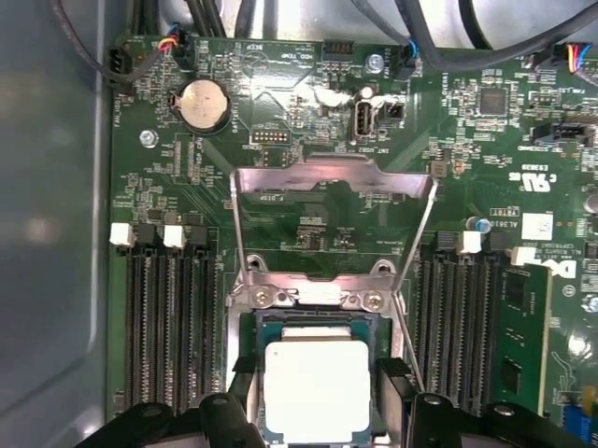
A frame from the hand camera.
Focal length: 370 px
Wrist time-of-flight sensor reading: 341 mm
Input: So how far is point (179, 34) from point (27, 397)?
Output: ~138 mm
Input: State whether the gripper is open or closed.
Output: Open, fingers apart
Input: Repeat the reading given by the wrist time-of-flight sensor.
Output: The wrist time-of-flight sensor reads 341 mm.
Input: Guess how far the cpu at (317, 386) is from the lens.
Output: ~152 mm
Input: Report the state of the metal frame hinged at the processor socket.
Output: The metal frame is lifted open.
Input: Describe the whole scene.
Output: A green computer motherboard sits in a metal case, with a processor socket near the bottom centre and black memory slots on both sides. A round coin-cell battery is near the upper left, and cables run along the top. Black gripper fingers reach in from the bottom edge on either side of the processor.
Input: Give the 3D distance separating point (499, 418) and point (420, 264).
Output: ~78 mm
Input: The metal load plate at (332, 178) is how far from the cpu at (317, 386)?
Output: ~88 mm
